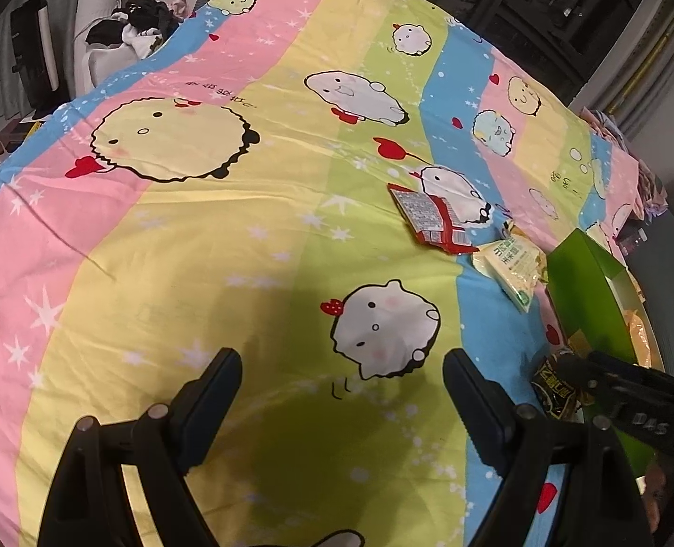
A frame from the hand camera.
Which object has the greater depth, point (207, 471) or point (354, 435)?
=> Point (354, 435)
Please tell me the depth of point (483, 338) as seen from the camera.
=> 19.3 cm
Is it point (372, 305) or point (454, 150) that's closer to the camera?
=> Point (372, 305)
